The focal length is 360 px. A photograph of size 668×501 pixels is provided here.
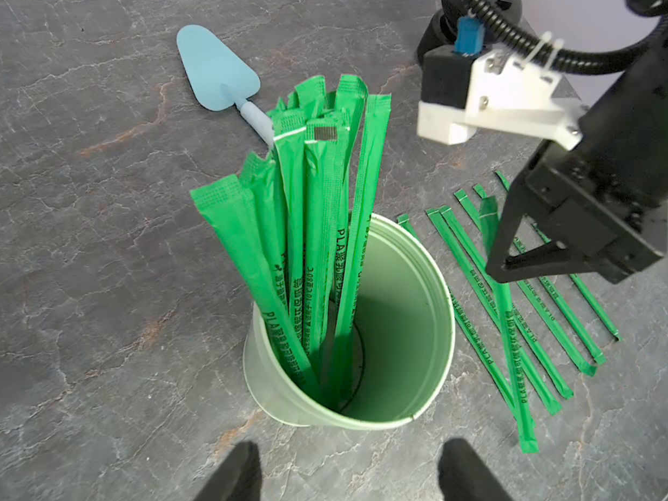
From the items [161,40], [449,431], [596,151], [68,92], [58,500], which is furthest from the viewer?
[161,40]

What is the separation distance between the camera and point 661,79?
0.434 ft

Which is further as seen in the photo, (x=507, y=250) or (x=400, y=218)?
(x=400, y=218)

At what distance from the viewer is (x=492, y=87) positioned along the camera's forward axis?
0.19 m

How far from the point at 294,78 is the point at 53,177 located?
0.864 feet

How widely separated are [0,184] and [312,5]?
0.40m

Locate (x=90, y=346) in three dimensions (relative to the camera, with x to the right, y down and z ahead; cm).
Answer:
(-18.5, 6.9, 28.2)

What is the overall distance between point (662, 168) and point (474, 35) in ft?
0.34

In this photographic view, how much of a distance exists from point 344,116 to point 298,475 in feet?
0.86

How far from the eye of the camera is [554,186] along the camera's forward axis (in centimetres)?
16.3

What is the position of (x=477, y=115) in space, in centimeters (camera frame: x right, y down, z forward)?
(7.8, -6.8, 19.5)

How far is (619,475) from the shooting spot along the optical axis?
35.8cm

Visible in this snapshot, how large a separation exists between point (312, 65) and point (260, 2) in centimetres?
10.6

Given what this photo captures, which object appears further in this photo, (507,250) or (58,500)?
(58,500)

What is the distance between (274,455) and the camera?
0.937 ft

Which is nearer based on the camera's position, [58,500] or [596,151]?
[596,151]

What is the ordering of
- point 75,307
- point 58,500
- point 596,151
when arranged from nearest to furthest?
point 596,151 < point 58,500 < point 75,307

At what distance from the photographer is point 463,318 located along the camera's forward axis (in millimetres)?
375

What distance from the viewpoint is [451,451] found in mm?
90

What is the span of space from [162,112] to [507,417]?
44.4cm

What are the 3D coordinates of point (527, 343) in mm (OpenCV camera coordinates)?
(209, 94, 386)

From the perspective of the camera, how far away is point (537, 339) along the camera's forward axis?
0.39m

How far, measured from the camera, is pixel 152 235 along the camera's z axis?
325mm
